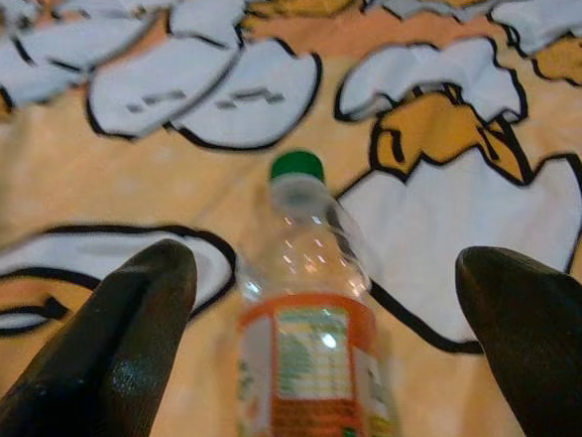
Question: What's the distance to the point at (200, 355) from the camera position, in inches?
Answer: 6.3in.

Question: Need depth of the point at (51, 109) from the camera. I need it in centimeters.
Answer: 28.7cm.

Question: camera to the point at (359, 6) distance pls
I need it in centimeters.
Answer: 37.6cm.

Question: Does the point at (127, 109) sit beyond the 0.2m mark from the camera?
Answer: Yes.

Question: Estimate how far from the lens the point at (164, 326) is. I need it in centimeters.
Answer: 8.1cm.

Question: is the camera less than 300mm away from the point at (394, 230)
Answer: Yes.

